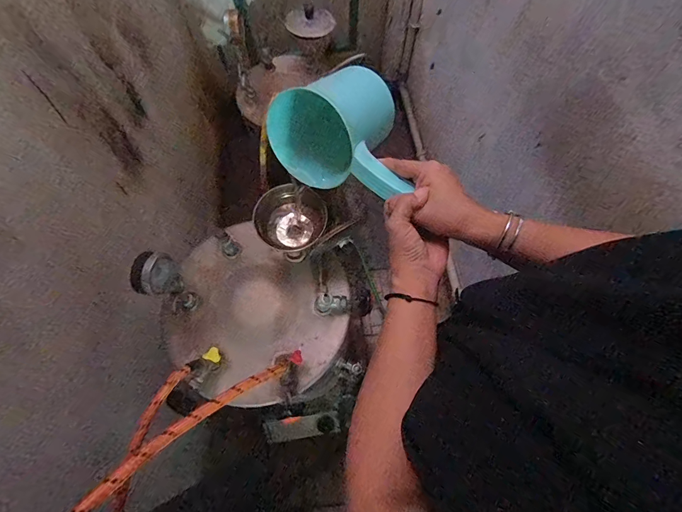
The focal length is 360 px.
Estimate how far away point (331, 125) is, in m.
0.415
